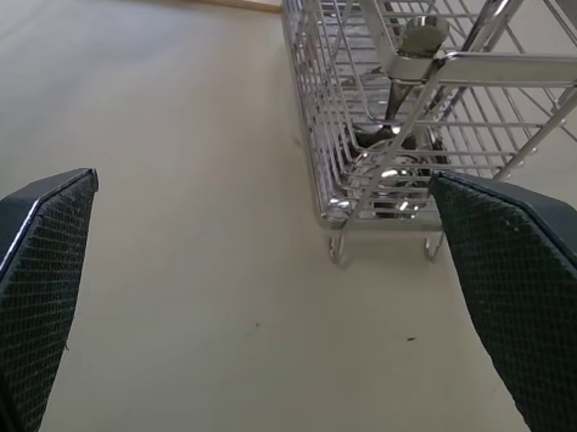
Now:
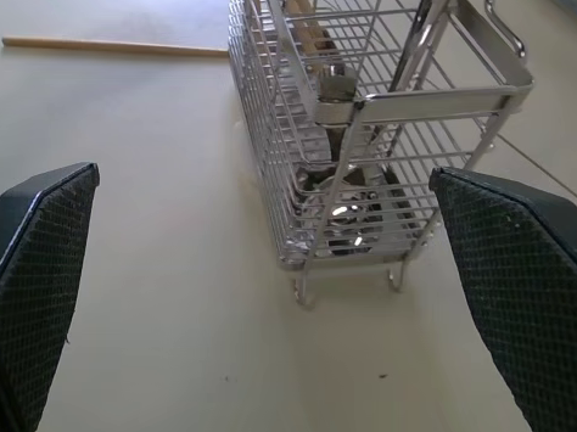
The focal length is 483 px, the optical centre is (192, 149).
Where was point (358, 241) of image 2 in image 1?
[403, 206]
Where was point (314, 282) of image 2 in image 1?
[351, 243]
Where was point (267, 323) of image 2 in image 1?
[302, 276]
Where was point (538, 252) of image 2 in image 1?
on the gripper
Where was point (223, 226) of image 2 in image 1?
[264, 180]
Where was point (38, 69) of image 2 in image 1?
[86, 8]
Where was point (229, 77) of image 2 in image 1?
[280, 33]
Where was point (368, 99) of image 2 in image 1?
[449, 56]
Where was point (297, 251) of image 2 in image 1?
[340, 210]
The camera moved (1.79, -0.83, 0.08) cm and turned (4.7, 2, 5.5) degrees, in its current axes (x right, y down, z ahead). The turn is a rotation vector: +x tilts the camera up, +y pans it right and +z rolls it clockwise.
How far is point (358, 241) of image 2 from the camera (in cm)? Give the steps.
Same point in image 1: (403, 206)
Lens distortion: small
Without the rotation = (403, 206) rotated by (-4.7, -2, -5.5) degrees = (392, 226)
Shift in x = 392 − 358 = 34 px
Pixels from centre = 392 − 192 = 200 px
Depth = (focal length × move right − pixels from centre × move ahead) ÷ shift = (483 × 1.79 − 200 × 0.08) ÷ 34 = (864.57 − 16) ÷ 34 = 848.57 ÷ 34 = 25.0 cm
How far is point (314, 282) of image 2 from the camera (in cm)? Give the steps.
Same point in image 1: (351, 243)
Lens distortion: small
Without the rotation = (351, 243) rotated by (-4.7, -2, -5.5) degrees = (345, 268)
Shift in x = 345 − 314 = 31 px
Pixels from centre = 345 − 192 = 153 px
Depth = (focal length × move right − pixels from centre × move ahead) ÷ shift = (483 × 1.79 − 153 × 0.08) ÷ 31 = (864.57 − 12.24) ÷ 31 = 852.33 ÷ 31 = 27.5 cm
